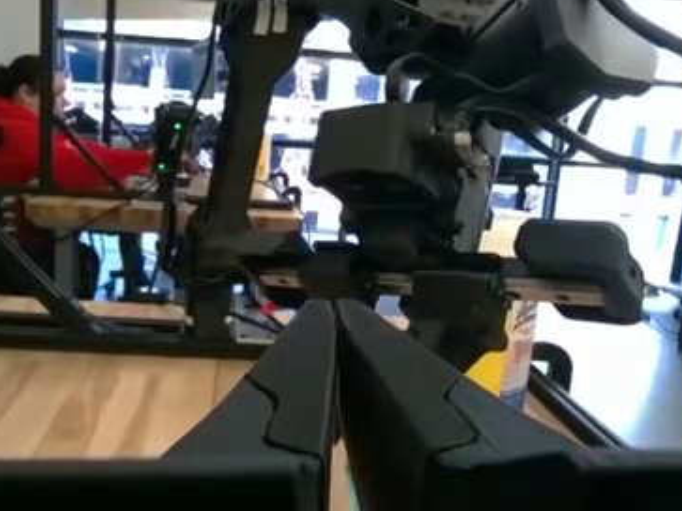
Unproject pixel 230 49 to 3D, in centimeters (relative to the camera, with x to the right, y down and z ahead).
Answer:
(-11.0, -20.3, 58.4)

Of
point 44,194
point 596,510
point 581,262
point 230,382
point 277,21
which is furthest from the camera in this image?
point 44,194

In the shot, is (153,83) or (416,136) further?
(153,83)

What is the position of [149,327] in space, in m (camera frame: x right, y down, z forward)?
(-0.230, 0.086, 0.716)

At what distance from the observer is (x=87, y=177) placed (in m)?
1.80

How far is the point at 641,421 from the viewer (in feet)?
8.26

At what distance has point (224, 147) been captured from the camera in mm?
637

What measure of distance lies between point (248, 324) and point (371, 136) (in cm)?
49.0

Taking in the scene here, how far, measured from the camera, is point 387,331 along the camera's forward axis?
0.09m

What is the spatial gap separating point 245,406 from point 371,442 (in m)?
0.02

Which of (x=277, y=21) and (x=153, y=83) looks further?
(x=153, y=83)

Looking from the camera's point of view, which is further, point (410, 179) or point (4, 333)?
point (4, 333)

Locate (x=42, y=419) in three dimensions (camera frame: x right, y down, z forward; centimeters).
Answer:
(-26.6, 14.6, 52.5)

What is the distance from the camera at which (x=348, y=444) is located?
97 mm

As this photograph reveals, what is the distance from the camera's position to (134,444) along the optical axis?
507 millimetres

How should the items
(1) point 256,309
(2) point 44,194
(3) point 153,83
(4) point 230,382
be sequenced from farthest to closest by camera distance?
(3) point 153,83, (2) point 44,194, (1) point 256,309, (4) point 230,382

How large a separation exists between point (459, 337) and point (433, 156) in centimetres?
8.3

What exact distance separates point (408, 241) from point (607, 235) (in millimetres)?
87

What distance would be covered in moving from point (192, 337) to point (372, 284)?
44.5 cm

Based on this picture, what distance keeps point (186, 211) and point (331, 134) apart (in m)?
1.40

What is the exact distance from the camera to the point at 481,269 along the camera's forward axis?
0.29 meters

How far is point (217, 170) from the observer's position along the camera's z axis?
2.141 feet

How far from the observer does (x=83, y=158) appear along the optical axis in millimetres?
1807
